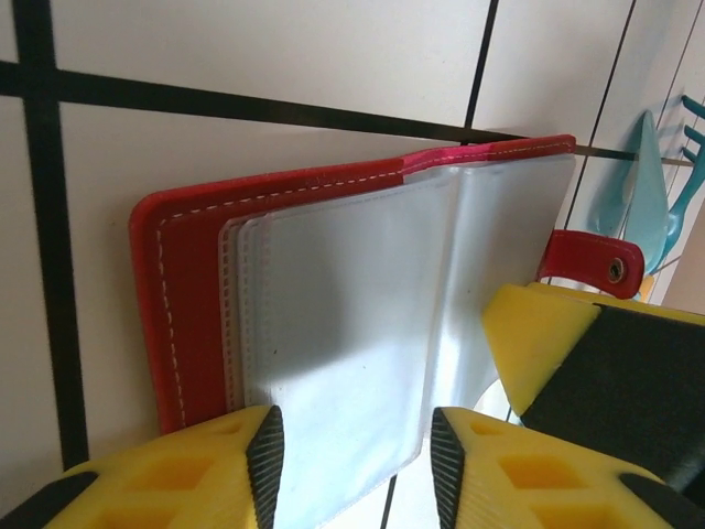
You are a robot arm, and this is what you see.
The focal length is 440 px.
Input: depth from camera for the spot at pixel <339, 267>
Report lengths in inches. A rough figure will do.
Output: ~4 inches.
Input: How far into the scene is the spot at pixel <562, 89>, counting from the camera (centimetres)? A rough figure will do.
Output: ~15 centimetres.
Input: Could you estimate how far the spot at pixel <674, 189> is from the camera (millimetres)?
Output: ~335 millimetres.
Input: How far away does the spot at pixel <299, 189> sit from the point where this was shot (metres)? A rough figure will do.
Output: ~0.08 metres.
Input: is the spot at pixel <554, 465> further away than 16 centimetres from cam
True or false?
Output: False.
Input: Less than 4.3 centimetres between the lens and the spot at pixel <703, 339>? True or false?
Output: False.
